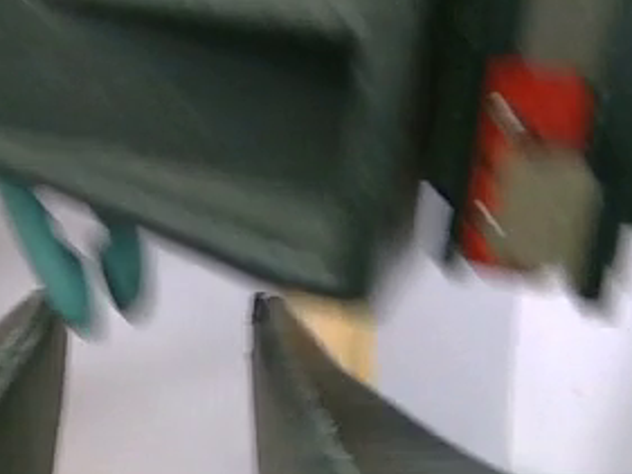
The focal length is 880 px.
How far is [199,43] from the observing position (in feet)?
0.298

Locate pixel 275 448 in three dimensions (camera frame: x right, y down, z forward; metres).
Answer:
(-0.005, 0.025, 0.107)

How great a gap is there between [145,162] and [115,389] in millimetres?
465

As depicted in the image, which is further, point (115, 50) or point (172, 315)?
point (172, 315)

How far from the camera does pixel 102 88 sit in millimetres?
96

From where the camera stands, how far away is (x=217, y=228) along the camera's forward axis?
0.085 m

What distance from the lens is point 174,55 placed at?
0.302 ft

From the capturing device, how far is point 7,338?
0.115 m

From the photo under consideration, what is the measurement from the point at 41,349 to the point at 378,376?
0.597 m

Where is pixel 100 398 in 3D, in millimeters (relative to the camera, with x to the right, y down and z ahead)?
(-133, 99, 531)

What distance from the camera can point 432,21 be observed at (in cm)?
7.4

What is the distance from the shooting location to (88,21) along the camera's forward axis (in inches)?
3.76

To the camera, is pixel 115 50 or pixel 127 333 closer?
pixel 115 50

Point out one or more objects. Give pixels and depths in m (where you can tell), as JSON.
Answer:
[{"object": "teal peg", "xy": [68, 259]}, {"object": "red button", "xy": [545, 99], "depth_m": 0.074}]

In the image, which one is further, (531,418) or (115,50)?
(531,418)

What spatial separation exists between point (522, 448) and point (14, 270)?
0.516 metres

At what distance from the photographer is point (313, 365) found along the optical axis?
4.36 inches
